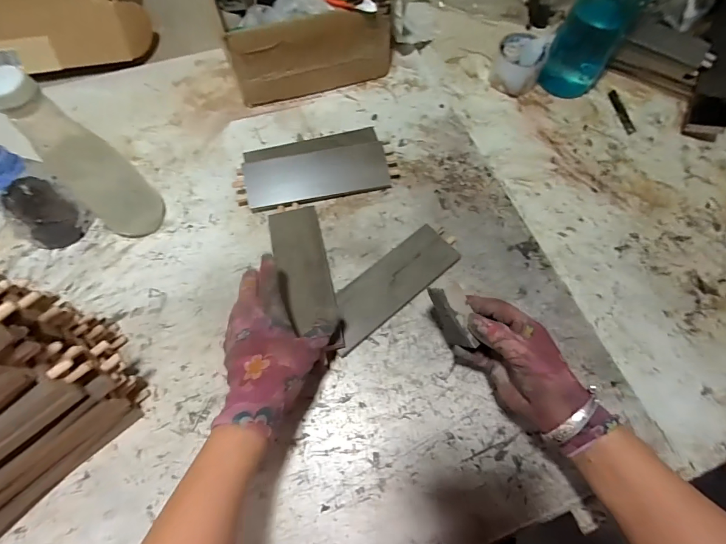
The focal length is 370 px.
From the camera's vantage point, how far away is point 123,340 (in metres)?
0.459

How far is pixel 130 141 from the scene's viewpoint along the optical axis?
58.6 cm

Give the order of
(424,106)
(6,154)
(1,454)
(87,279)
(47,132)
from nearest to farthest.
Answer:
(1,454)
(47,132)
(6,154)
(87,279)
(424,106)

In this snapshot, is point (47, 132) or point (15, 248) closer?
point (47, 132)

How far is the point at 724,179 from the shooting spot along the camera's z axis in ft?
1.949

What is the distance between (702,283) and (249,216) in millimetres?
642

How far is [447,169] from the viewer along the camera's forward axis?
57.6 cm

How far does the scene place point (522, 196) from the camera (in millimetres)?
580

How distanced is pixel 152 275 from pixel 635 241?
683 millimetres

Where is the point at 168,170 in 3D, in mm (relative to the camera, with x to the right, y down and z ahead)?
(-294, -154, 568)

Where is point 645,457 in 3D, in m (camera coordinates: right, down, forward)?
(0.224, 0.148, 0.297)

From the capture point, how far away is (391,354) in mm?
456

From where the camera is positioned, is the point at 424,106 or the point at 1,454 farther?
the point at 424,106

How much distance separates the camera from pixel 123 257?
0.509 metres

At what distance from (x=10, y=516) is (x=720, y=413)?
0.788 metres

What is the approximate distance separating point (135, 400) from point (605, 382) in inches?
21.46

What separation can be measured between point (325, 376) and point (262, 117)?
1.410 feet

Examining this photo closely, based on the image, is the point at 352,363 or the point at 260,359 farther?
the point at 352,363

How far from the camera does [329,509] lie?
38.9cm

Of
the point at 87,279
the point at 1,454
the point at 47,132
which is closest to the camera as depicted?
the point at 1,454

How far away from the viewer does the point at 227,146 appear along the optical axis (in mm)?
583

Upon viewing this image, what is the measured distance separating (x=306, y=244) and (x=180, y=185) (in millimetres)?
229

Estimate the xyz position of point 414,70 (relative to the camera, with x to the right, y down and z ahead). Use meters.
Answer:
(0.092, -0.356, 0.663)
